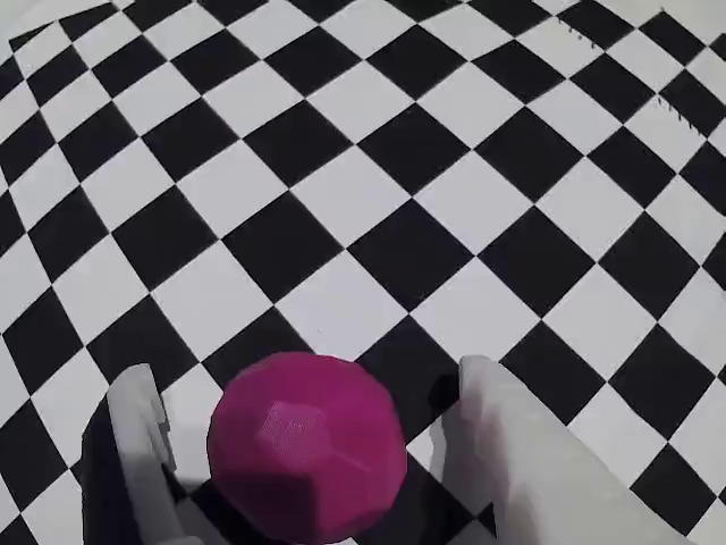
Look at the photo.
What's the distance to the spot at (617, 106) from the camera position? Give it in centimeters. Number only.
15.8

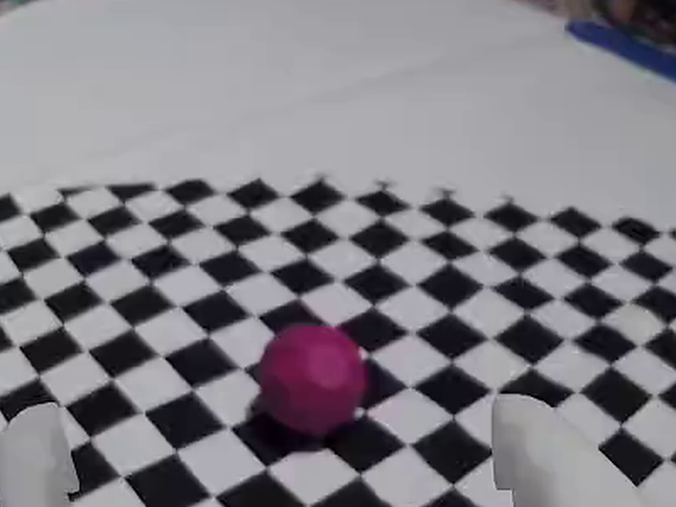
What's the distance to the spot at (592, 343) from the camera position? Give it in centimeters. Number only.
32.8

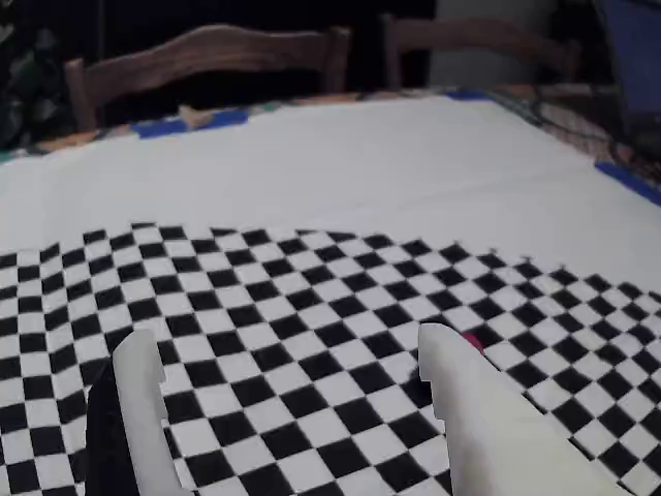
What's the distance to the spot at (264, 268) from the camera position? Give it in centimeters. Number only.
37.6

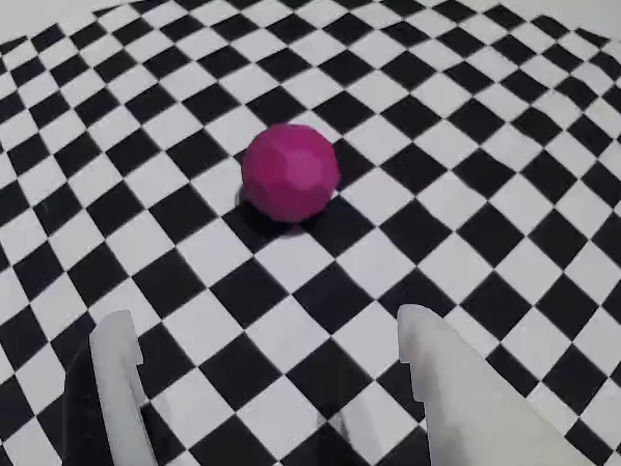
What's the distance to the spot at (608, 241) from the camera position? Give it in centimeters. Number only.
19.9

